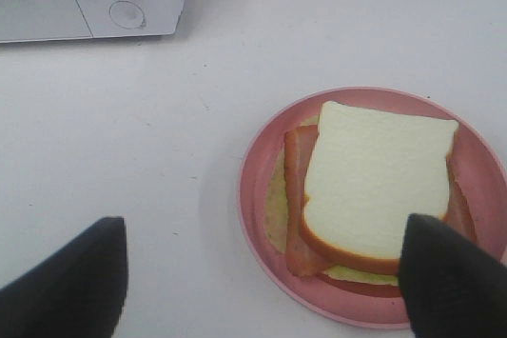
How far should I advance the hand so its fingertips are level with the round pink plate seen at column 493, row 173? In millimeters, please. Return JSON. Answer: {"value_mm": 236}
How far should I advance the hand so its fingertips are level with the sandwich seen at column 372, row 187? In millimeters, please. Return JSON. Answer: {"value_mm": 203}
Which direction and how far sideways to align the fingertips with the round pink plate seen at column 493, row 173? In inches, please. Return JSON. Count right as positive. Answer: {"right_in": 7}
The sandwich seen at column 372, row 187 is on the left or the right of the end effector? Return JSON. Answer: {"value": "right"}
